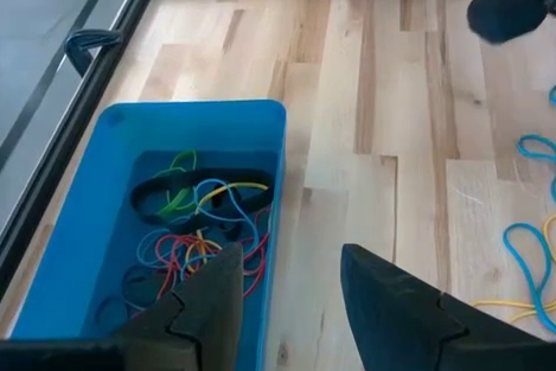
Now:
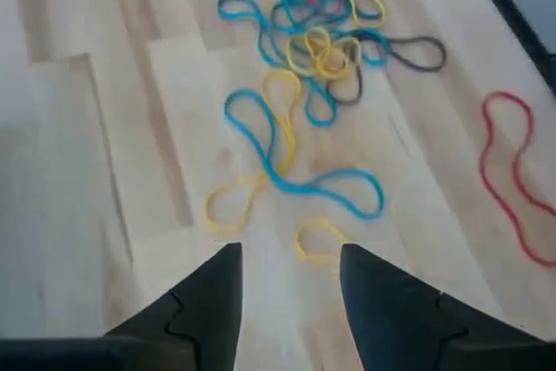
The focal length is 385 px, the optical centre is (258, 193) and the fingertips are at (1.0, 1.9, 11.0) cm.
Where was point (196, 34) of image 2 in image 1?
[491, 162]
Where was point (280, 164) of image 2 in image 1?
[549, 302]
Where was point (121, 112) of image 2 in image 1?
[412, 209]
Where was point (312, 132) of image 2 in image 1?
out of view
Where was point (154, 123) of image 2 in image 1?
[437, 226]
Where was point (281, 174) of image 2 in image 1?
[548, 311]
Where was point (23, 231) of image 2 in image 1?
[320, 274]
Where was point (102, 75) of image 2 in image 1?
[404, 175]
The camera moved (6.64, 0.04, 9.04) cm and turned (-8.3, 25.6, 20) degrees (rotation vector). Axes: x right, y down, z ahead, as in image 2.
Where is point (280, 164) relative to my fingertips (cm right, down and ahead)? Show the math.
Same point in image 1: (549, 302)
Lens distortion: small
With the camera's turn undone = (549, 302) rotated by (8.3, -25.6, -20) degrees = (343, 171)
Shift in x = 343 - 280 = 63 px
Pixels from centre = 343 - 258 = 85 px
Depth = (focal length × move right - pixels from centre × move ahead) / shift = (385 × 6.64 - 85 × 9.04) / 63 = (2556.4 - 768.4) / 63 = 1788 / 63 = 28.4 cm
Right of the camera = (x - centre x) × depth / focal length = (280 - 258) × 28.4 / 385 = 1.6 cm
Down from the camera = (y - centre y) × depth / focal length = (164 - 193) × 28.4 / 385 = -2.1 cm
From the fingertips = (right, down, depth) - fingertips = (1.6, -2.1, 28.4) - (1.0, 1.9, 11.0) = (0.6, -4.0, 17.4) cm
Between the fingers? no
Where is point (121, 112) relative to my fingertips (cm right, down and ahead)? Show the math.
Same point in image 1: (412, 209)
Lens distortion: small
With the camera's turn undone = (412, 209) rotated by (8.3, -25.6, -20) degrees = (223, 132)
Shift in x = 223 - 121 = 102 px
Pixels from centre = 223 - 258 = -35 px
Depth = (focal length × move right - pixels from centre × move ahead) / shift = (385 × 6.64 - (-35) × 9.04) / 102 = (2556.4 - (-316.4)) / 102 = 2872.8 / 102 = 28.2 cm
Right of the camera = (x - centre x) × depth / focal length = (121 - 258) × 28.2 / 385 = -10.0 cm
Down from the camera = (y - centre y) × depth / focal length = (112 - 193) × 28.2 / 385 = -5.9 cm
From the fingertips = (right, down, depth) - fingertips = (-10.0, -5.9, 28.2) - (1.0, 1.9, 11.0) = (-11.0, -7.8, 17.2) cm
Between the fingers? no
